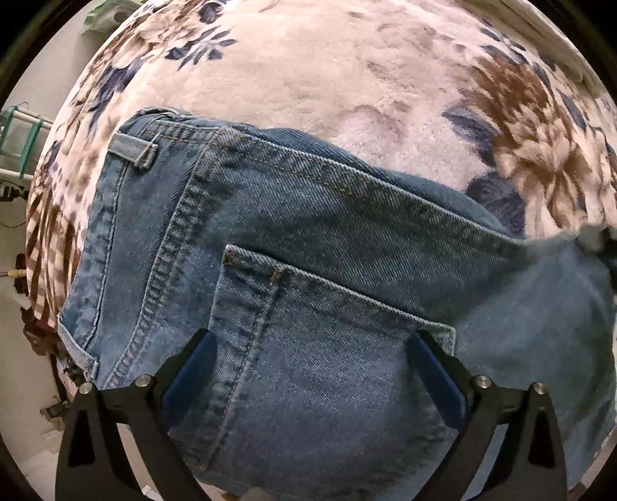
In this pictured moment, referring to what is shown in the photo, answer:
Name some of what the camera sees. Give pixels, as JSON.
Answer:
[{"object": "back pocket", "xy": [316, 347]}, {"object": "blue denim pants", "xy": [328, 278]}]

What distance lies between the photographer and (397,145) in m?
0.182

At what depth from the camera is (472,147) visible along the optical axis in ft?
0.574

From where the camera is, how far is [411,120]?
0.180 meters

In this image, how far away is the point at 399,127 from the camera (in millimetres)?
181
